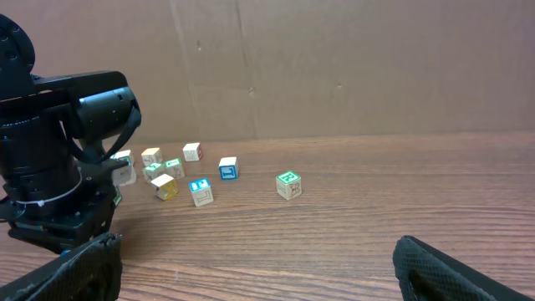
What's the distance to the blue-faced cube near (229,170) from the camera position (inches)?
From where the picture was taken, the blue-faced cube near (229,170) is about 19.3 inches away.
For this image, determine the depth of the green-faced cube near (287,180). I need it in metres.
Measured from the camera, the green-faced cube near (287,180) is 0.418 metres away.
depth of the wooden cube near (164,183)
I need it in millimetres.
Along the camera's viewing axis, the wooden cube near (164,183) is 455 millimetres out.
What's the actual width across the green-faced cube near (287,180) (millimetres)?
Side to side, the width of the green-faced cube near (287,180) is about 39 millimetres.
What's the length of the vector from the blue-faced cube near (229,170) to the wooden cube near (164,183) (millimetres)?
The straight-line distance between the blue-faced cube near (229,170) and the wooden cube near (164,183) is 113 millimetres.
